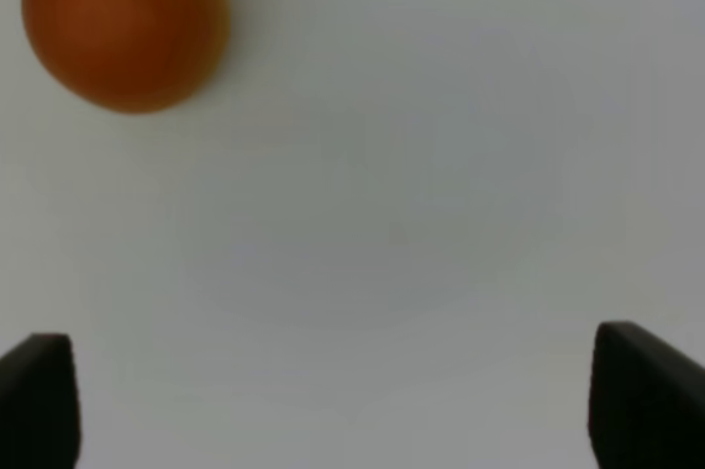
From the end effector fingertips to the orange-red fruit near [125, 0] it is 0.15 m.
